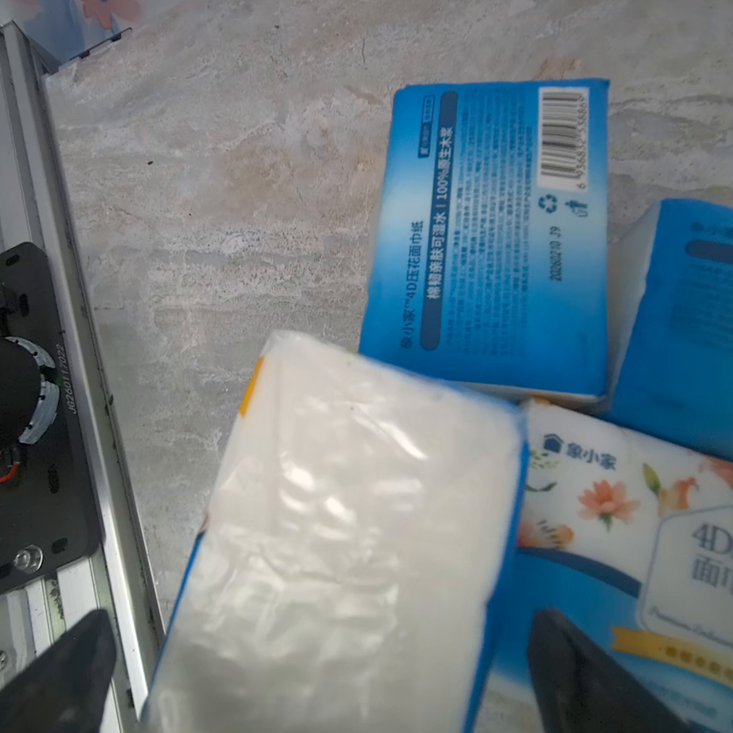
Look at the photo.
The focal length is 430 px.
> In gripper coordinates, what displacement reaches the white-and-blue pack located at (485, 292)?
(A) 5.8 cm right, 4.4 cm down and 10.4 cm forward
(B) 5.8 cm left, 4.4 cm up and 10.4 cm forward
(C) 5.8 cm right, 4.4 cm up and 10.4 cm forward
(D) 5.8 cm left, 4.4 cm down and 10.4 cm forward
C
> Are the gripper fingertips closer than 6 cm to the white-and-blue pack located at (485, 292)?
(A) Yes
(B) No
B
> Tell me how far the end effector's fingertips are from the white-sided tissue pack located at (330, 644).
0.8 cm.
